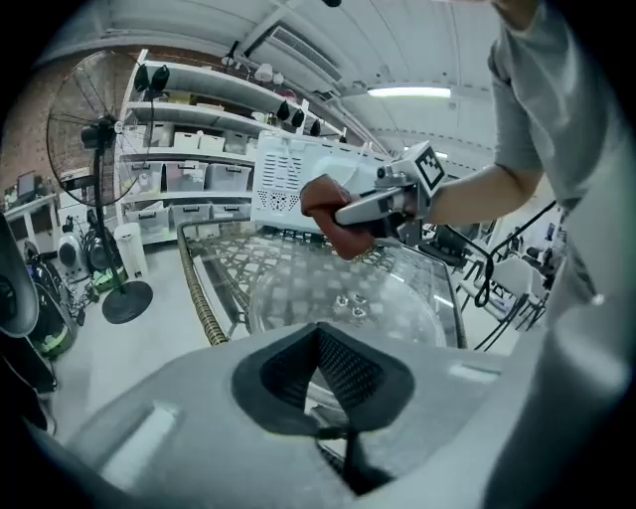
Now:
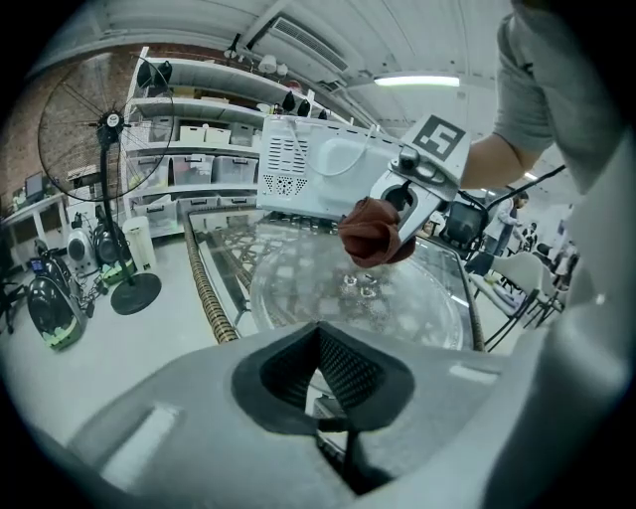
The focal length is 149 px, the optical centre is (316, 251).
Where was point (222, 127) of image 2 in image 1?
[216, 134]
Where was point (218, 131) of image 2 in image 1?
[212, 138]
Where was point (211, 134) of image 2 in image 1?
[205, 141]
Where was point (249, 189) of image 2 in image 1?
[242, 197]
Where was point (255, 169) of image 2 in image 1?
[249, 178]
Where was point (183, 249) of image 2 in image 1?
[175, 256]
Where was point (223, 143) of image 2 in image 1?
[216, 151]
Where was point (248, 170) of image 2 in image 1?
[242, 178]
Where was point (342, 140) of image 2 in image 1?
[335, 158]
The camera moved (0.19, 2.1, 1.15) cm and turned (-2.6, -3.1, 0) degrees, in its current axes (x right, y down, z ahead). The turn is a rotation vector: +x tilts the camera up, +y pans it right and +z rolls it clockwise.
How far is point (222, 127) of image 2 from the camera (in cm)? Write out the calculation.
Same point in image 1: (216, 134)
Lens distortion: too large to triangulate
Depth ~ 110.3 cm
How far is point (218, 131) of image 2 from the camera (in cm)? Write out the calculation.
Same point in image 1: (212, 138)
Lens distortion: too large to triangulate
Depth ~ 103.7 cm
